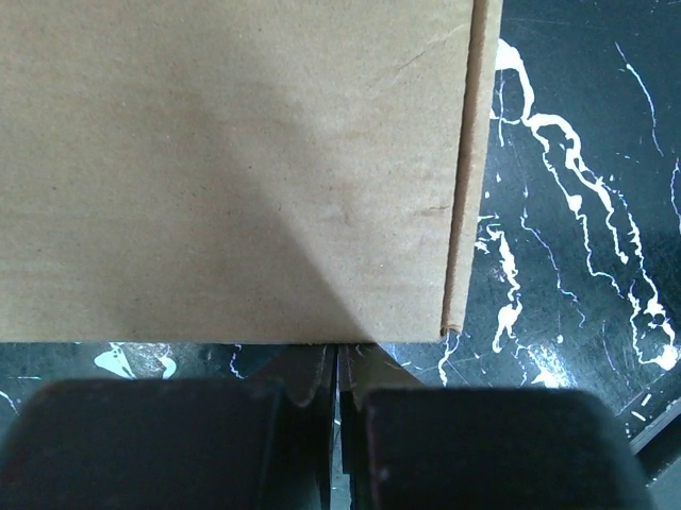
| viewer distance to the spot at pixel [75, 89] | 0.088 metres |
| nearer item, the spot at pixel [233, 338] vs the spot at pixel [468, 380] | the spot at pixel [233, 338] |
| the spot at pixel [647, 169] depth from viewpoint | 0.184 metres |
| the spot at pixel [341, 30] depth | 0.091 metres |
